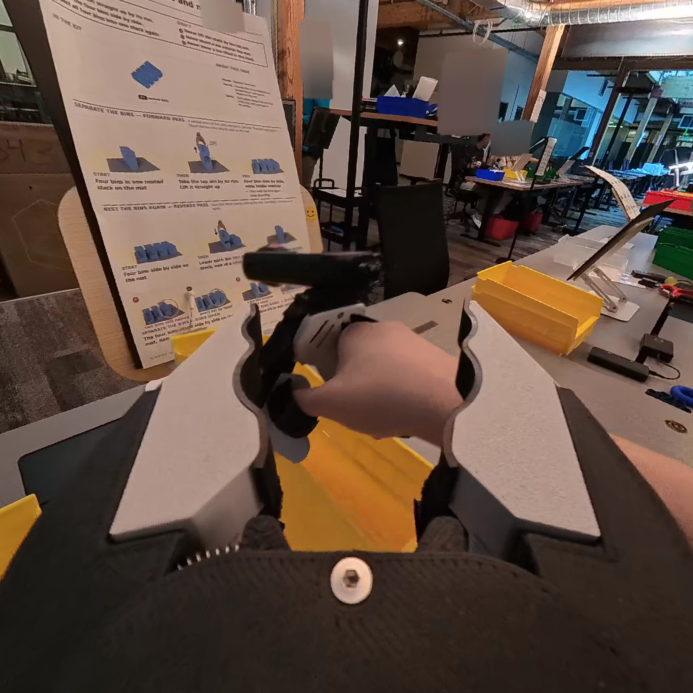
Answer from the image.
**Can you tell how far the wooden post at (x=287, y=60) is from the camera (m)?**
2.58 m

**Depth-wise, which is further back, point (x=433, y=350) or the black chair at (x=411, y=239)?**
The black chair at (x=411, y=239)

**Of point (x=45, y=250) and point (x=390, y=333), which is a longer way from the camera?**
Point (x=45, y=250)

